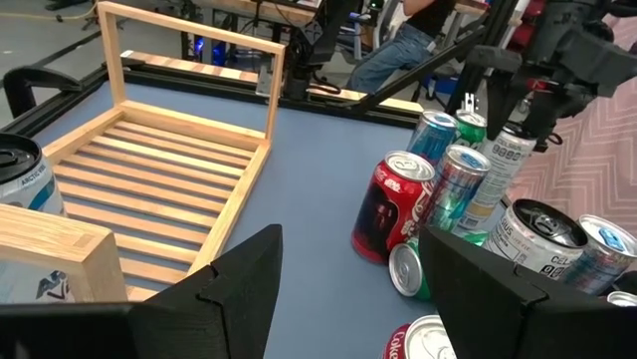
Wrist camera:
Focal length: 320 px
Is the x-value of the red can at pixel (401, 184) larger than that of the white can at pixel (505, 151) in the image?
a. no
b. yes
-> a
If a scanner bar swept this photo starting at its right side, which would it pass over later, the red can at pixel (401, 184) or the white can at pixel (505, 151)?
a. the red can
b. the white can
-> a
